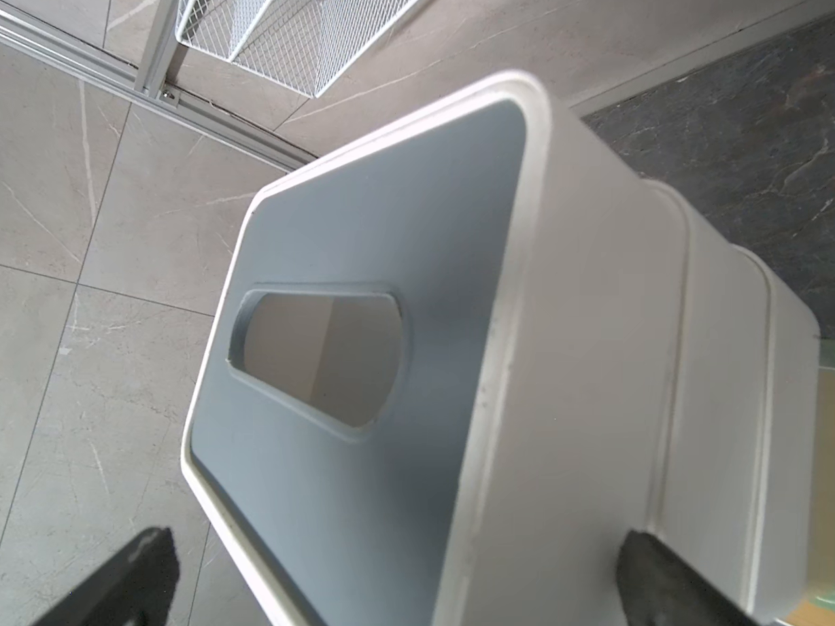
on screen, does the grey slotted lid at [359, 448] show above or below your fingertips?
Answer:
above
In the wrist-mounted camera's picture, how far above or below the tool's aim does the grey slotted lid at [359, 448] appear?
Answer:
up: 0.002 metres
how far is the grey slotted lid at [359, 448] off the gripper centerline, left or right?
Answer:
left: 0.012 metres
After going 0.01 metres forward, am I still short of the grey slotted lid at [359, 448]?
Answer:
yep
